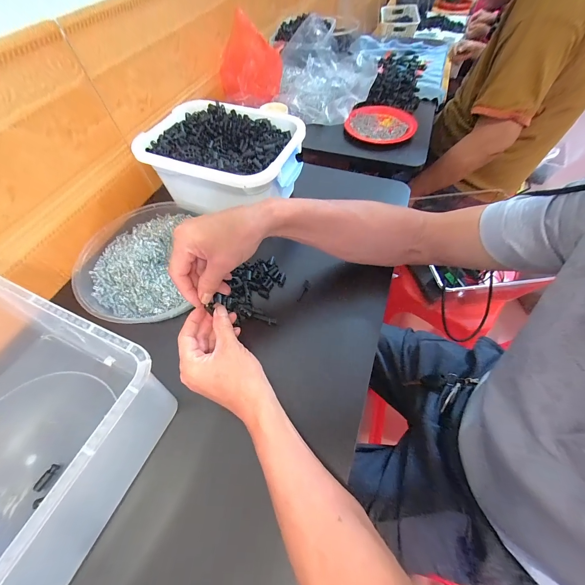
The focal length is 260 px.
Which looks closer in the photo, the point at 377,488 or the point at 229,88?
the point at 377,488

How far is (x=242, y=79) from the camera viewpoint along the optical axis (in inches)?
23.99

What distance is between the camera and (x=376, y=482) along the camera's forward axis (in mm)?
429

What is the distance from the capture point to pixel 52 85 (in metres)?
0.347

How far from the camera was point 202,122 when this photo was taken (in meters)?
0.448

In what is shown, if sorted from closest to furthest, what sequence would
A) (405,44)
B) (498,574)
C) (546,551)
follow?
(546,551) < (498,574) < (405,44)

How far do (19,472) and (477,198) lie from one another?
1079 mm

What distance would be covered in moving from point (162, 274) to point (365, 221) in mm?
308

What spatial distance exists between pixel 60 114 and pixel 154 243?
8.49 inches

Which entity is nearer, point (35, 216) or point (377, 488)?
point (35, 216)

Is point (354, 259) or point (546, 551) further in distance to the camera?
point (354, 259)

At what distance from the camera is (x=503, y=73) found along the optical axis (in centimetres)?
52.7

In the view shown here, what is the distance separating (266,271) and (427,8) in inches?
101.89

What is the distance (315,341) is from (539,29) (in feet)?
2.370

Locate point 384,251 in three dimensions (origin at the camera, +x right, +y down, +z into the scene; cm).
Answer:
(12.9, -5.8, 36.3)

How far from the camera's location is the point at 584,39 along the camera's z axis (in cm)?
48.3

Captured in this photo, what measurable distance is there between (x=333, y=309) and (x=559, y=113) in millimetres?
705

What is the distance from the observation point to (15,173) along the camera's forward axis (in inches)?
13.28

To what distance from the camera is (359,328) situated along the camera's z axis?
1.429 feet

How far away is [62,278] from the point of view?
16.55 inches

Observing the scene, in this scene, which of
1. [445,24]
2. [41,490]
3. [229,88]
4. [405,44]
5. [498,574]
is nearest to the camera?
[41,490]

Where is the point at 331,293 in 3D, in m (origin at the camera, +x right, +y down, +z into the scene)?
(0.066, 0.002, 0.441)

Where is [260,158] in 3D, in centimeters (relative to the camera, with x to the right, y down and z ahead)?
(-4.9, -20.6, 39.8)
